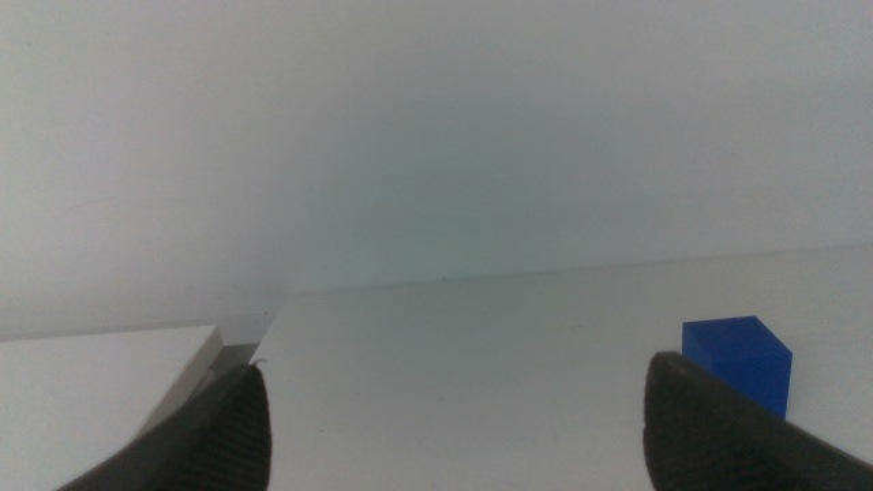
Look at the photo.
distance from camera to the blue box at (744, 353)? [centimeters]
38.2
